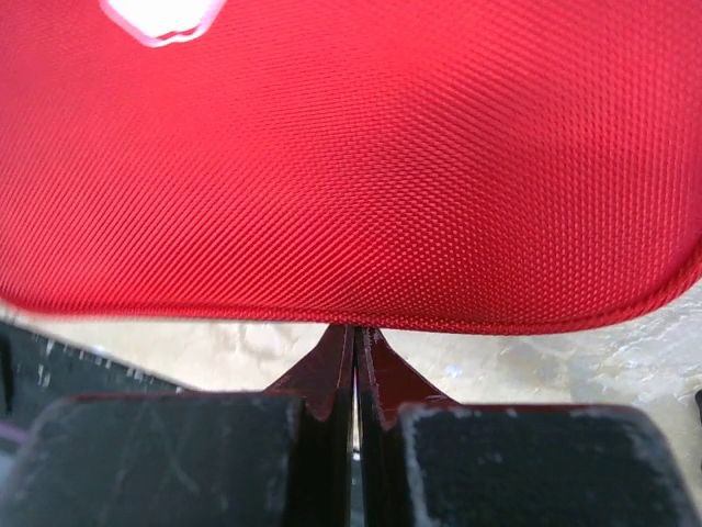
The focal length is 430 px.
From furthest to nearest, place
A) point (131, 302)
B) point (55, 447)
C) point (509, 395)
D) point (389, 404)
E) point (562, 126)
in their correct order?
point (509, 395)
point (131, 302)
point (562, 126)
point (389, 404)
point (55, 447)

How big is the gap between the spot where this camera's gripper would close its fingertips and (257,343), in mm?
126

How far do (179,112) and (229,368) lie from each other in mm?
169

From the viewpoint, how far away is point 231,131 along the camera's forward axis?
0.471 ft

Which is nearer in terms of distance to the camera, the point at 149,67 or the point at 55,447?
the point at 55,447

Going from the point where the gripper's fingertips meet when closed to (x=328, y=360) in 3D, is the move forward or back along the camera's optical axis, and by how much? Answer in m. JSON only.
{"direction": "back", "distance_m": 0.051}

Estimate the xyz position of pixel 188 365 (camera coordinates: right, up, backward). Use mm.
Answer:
(-112, -61, -279)

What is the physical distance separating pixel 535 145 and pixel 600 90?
0.076ft

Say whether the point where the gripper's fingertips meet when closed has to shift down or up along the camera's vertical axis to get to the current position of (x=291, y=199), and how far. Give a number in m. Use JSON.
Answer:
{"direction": "up", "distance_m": 0.040}

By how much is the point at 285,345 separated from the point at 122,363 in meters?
0.130

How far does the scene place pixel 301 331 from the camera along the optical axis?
0.807 feet

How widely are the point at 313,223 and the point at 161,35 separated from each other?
0.300 feet

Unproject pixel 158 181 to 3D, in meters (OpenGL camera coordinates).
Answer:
(-0.068, 0.030, -0.144)

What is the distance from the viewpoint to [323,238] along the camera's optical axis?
13.5 centimetres

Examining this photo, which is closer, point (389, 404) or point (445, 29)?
point (389, 404)

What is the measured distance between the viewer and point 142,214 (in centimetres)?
14.4

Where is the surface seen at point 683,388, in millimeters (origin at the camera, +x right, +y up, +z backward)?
(148, -54, -195)

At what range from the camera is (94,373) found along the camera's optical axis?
30.3cm

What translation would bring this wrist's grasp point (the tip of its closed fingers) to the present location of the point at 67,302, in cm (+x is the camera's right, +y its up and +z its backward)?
(-10.3, 0.6, -0.3)

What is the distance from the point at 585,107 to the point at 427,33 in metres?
0.052

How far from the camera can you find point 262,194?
0.453 ft

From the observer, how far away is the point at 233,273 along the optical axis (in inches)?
5.49

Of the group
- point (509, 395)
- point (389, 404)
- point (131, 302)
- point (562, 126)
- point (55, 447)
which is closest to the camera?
point (55, 447)

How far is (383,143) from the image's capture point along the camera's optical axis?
0.440 feet

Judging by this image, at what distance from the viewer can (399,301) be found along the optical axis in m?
0.135

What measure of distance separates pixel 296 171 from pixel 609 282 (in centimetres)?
10.3
